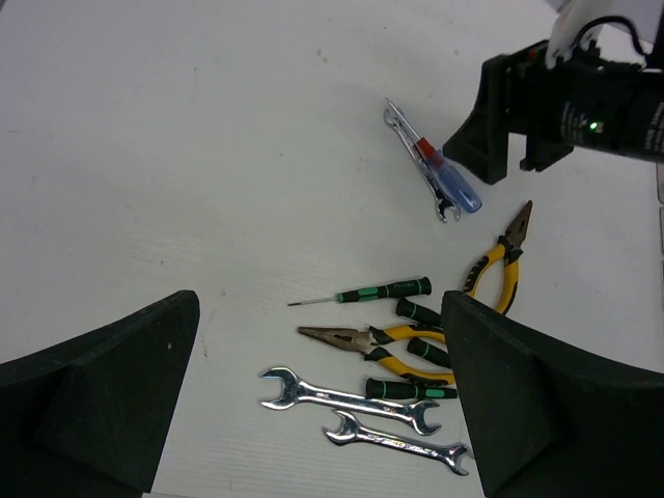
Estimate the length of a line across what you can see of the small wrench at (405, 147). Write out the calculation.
True span ≈ 12.9 cm
Endpoints: (383, 114), (446, 209)
Apparent span = √((446 − 383)² + (209 − 114)²) = 114 px
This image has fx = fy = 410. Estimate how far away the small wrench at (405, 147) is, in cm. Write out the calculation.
Depth = focal length × true span ÷ apparent span = 410 × 12.9 ÷ 114 = 46.4 cm
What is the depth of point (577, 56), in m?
0.289
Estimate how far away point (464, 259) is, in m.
0.447
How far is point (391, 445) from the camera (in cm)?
38.2
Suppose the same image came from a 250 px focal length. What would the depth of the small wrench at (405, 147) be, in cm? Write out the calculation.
Depth = focal length × true span ÷ apparent span = 250 × 12.9 ÷ 114 = 28.3 cm
